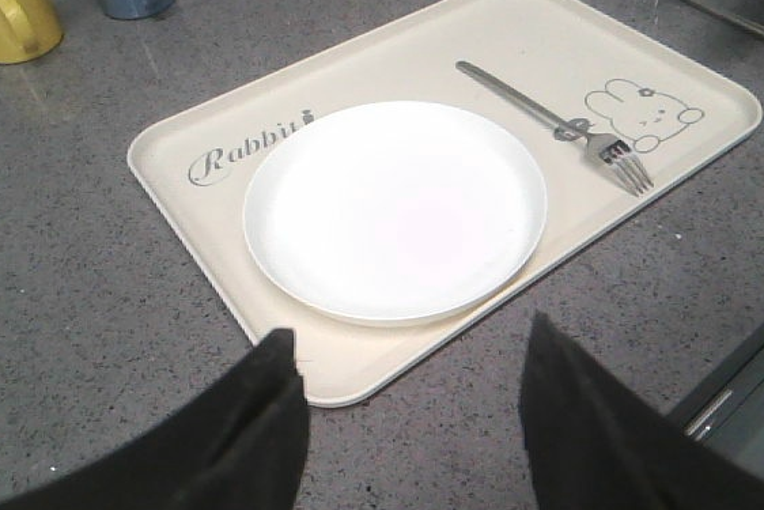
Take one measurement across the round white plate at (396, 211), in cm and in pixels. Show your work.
Actual size ≈ 18.0 cm
Opposite edges: (244, 213), (545, 213)
Size in the image = 545 - 244 = 301 px
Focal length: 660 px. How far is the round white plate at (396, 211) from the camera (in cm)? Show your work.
Distance from the camera = focal length · actual size / size in the image = 660 · 18.0 / 301 = 39.5 cm
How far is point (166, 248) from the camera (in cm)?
40.8
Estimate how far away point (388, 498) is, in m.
0.30
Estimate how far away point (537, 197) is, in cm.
40.2
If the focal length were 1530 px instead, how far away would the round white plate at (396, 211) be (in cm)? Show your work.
Distance from the camera = focal length · actual size / size in the image = 1530 · 18.0 / 301 = 91.5 cm
